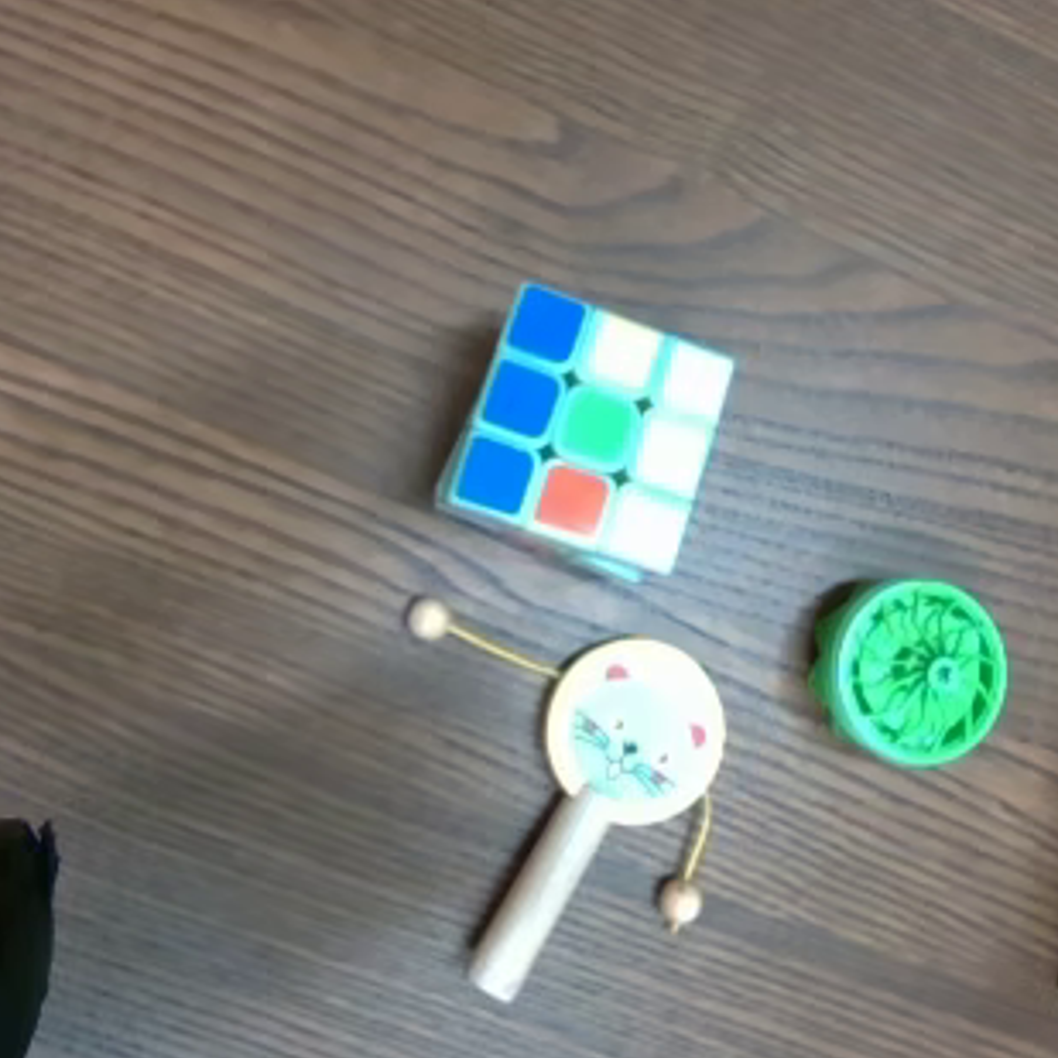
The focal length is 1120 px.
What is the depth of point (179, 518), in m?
0.298
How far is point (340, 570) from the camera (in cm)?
30.5
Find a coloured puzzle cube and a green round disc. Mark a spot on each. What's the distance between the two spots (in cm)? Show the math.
Coloured puzzle cube: at (590, 429), depth: about 26.3 cm
Green round disc: at (912, 652), depth: about 30.9 cm
Gap in the image plane: about 10.7 cm
Depth gap = 30.9 - 26.3 = 4.6 cm
Distance = sqrt(gap in the image plane^2 + depth gap^2) = sqrt(10.7^2 + 4.6^2) = 11.6 cm
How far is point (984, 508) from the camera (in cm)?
34.3
